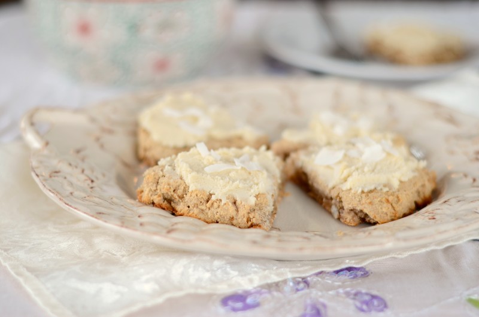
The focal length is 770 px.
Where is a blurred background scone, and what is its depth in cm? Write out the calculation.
Location: (415, 44)
Edge pixels: (366, 39), (465, 49)
Span in pixels = sqrt((465 - 366)^2 + (49 - 39)^2) = 100 px
True span ≈ 7.3 cm
Depth = focal length * true span / span in pixels = 770 * 7.3 / 100 = 56.2 cm
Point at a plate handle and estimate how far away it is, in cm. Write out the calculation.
Location: (41, 122)
Edge pixels: (23, 138), (67, 109)
Span in pixels = sqrt((67 - 23)^2 + (138 - 109)^2) = 53 px
True span ≈ 2.6 cm
Depth = focal length * true span / span in pixels = 770 * 2.6 / 53 = 37.8 cm
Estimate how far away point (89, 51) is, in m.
0.479
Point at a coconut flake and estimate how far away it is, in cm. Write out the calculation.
Location: (220, 167)
Edge pixels: (205, 169), (239, 166)
Span in pixels = sqrt((239 - 205)^2 + (169 - 166)^2) = 34 px
True span ≈ 1.6 cm
Depth = focal length * true span / span in pixels = 770 * 1.6 / 34 = 36.2 cm
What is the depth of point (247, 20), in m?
0.683
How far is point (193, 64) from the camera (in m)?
0.512
